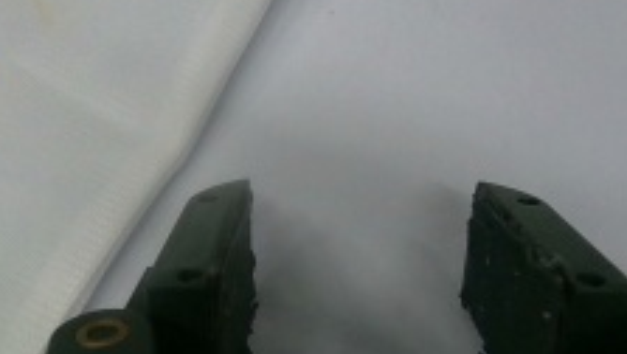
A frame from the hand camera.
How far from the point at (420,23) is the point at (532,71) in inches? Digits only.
1.1
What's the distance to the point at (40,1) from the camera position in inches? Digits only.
5.8
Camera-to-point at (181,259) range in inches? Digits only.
3.0
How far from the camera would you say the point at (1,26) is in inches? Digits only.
5.7
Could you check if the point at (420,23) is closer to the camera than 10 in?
yes
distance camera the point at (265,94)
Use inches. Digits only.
5.4
